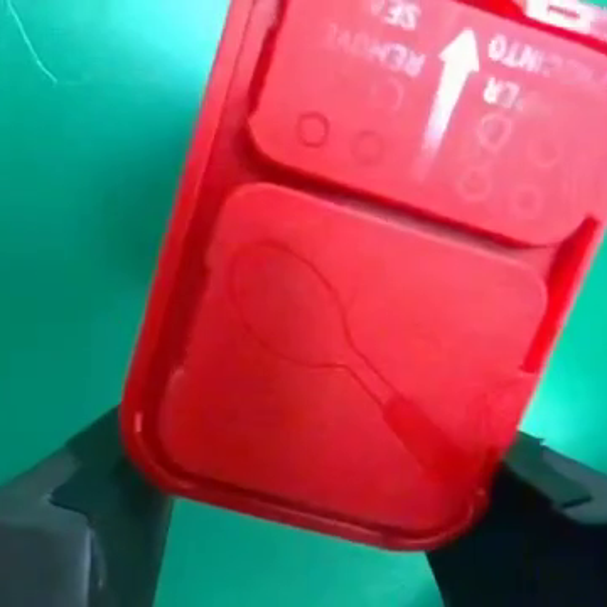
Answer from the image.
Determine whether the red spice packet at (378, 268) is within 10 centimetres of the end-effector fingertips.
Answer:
yes
